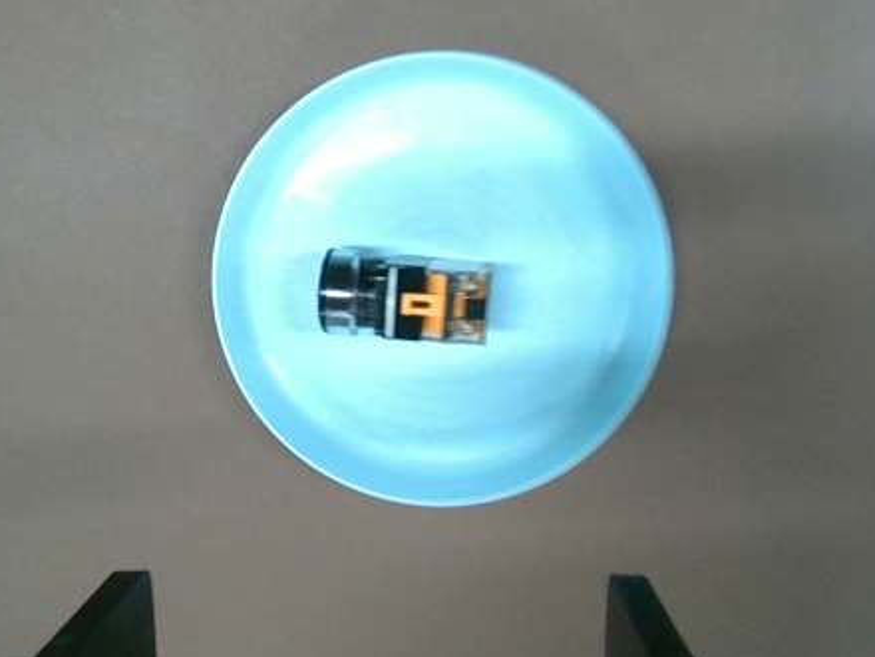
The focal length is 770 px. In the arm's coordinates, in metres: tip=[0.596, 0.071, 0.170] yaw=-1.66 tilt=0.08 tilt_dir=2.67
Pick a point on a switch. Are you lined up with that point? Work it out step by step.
Switch: pixel (406, 297)
Going straight down, the gripper lands at: (416, 401)
Offset right in the image ≈ -0.001 m
Offset up in the image ≈ 0.050 m
Image right, in the arm's axes = (cos(yaw), sin(yaw)) = (cos(-1.66), sin(-1.66)) = (-0.089, -0.996)
Image up, in the arm's axes = (-sin(yaw), cos(yaw)) = (0.996, -0.089)
Move = offset right * image right + offset up * image up = -0.001 * (-0.089, -0.996) + 0.050 * (0.996, -0.089) = (0.050, -0.003) m
Target = tip + move = (0.596, 0.071) + (0.050, -0.003) = (0.646, 0.068) m
Distance to move = sqrt(0.050^2 + (-0.003)^2) = 0.050 m
Lined up (within 0.02 m)? 0.050 >= 0.02, so no
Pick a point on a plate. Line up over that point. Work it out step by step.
Plate: pixel (581, 377)
Going straight down, the gripper lands at: (416, 401)
Offset right in the image ≈ 0.070 m
Offset up in the image ≈ 0.010 m
Image right, in the arm's axes = (cos(yaw), sin(yaw)) = (cos(-1.66), sin(-1.66)) = (-0.089, -0.996)
Image up, in the arm's axes = (-sin(yaw), cos(yaw)) = (0.996, -0.089)
Move = offset right * image right + offset up * image up = 0.070 * (-0.089, -0.996) + 0.010 * (0.996, -0.089) = (0.004, -0.071) m
Target = tip + move = (0.596, 0.071) + (0.004, -0.071) = (0.600, 0.000) m
Distance to move = sqrt(0.004^2 + (-0.071)^2) = 0.071 m
Already lined up (within 0.02 m)? 0.071 >= 0.02, so no
